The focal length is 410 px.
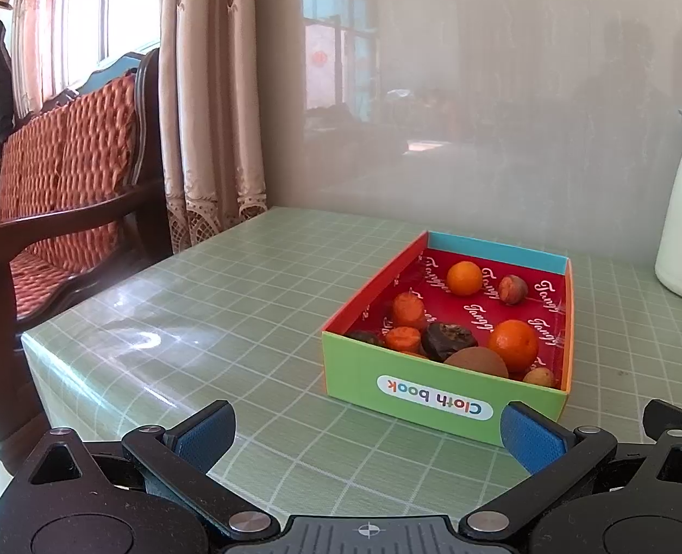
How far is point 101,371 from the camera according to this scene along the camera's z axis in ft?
1.045

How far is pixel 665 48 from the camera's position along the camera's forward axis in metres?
0.385

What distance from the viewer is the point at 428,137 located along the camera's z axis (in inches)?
25.40

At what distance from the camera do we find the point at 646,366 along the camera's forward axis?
0.295 m

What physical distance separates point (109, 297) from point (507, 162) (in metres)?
0.607

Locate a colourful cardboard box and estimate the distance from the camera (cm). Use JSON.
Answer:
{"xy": [440, 394], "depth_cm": 24.1}

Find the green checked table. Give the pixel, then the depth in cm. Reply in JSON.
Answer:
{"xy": [207, 301], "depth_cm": 43.7}

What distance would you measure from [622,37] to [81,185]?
1.234m

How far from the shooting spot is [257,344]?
0.361 metres

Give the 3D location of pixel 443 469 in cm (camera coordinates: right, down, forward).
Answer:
(6.1, 11.7, 22.3)

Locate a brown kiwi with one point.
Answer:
(477, 364)

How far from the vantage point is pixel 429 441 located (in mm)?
247

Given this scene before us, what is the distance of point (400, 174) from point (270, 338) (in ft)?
1.433

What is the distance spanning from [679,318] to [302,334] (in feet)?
1.457

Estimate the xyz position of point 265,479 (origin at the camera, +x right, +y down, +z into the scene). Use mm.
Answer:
(-47, 121, 221)

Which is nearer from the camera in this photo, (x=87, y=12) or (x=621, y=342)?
(x=621, y=342)

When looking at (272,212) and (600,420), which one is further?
(272,212)

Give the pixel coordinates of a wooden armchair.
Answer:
(44, 214)

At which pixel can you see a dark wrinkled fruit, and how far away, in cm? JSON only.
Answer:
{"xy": [449, 338], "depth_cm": 31.0}

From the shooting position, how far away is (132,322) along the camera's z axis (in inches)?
15.70

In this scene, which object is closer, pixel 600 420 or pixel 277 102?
pixel 600 420

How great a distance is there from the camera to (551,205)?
0.578m
